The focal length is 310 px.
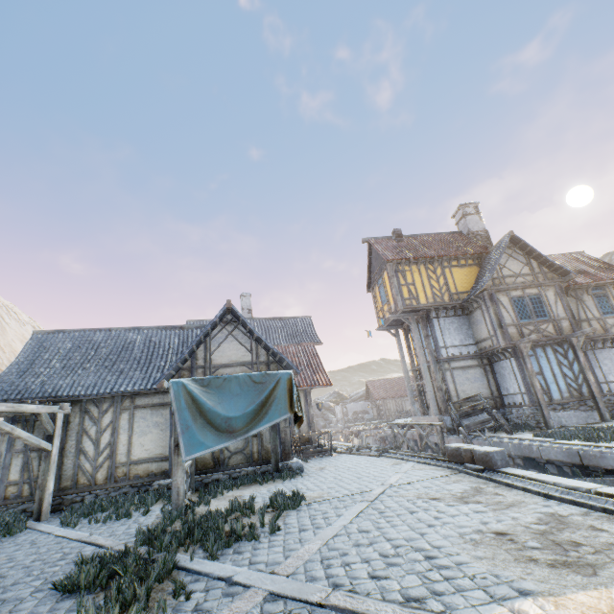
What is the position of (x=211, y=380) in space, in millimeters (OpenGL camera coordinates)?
(-2546, -1957, -8188)

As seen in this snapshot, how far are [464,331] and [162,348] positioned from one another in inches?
636

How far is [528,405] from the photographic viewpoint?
14.9 m

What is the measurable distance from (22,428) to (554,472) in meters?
17.2

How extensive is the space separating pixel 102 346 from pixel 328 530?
11.6m

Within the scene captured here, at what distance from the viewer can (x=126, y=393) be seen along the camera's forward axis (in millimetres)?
10914

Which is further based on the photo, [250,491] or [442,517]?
[250,491]

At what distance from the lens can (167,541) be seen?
5.10 metres

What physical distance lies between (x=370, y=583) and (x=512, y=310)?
53.6 feet

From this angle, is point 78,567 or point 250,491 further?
point 250,491

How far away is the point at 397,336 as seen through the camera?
20703mm

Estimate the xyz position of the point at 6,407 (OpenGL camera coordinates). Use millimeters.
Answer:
(-7397, -2466, -7551)

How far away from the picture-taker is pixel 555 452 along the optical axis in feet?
31.1

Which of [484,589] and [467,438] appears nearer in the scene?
[484,589]

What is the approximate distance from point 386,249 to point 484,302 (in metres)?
6.57

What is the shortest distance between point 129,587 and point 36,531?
238 inches

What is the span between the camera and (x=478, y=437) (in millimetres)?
13703

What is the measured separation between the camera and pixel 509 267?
55.4 ft

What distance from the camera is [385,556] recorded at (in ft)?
13.2

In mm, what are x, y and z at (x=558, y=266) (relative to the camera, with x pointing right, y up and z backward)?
(13330, 2158, -16250)

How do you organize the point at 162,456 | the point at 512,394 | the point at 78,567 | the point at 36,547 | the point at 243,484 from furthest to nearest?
the point at 512,394, the point at 162,456, the point at 243,484, the point at 36,547, the point at 78,567

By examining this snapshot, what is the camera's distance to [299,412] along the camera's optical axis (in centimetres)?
818

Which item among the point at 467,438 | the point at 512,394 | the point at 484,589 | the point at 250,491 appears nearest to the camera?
the point at 484,589
